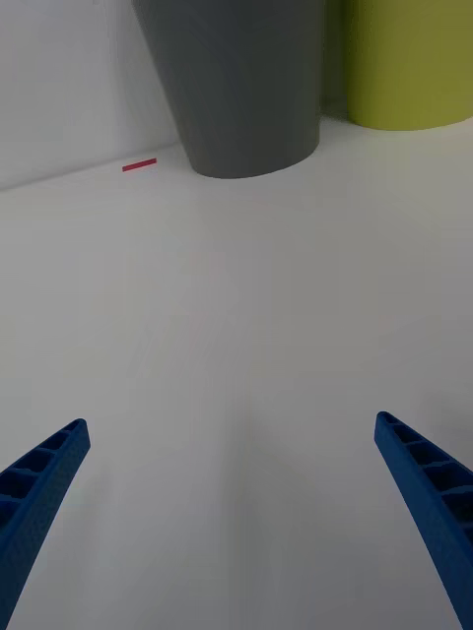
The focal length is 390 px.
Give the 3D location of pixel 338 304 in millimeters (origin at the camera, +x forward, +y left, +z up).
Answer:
(247, -66, 8)

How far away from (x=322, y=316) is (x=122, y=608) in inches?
6.96

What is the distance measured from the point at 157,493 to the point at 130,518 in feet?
0.049

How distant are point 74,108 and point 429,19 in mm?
403

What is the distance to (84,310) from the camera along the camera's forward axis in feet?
0.962

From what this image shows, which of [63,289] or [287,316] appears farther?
[63,289]

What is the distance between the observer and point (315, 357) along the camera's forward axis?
0.220 meters

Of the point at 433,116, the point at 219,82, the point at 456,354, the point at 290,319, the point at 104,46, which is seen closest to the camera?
the point at 456,354

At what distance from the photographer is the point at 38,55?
443mm

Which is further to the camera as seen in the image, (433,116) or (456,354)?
(433,116)

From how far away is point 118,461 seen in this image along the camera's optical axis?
7.68 inches

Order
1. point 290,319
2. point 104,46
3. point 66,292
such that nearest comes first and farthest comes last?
point 290,319
point 66,292
point 104,46

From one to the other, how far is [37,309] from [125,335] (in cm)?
9.4

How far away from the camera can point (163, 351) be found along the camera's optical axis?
9.67 inches

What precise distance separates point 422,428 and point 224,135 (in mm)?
326

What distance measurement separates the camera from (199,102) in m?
0.367

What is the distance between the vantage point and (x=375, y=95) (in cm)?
42.2

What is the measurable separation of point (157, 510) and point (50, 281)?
235mm

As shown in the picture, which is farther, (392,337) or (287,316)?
(287,316)

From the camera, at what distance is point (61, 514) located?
18.0cm

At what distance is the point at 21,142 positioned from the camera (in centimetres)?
49.6

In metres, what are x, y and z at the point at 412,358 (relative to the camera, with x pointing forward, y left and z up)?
(0.207, -0.095, -0.022)

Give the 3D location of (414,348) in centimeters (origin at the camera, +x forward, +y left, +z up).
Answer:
(21.1, -9.8, -1.7)
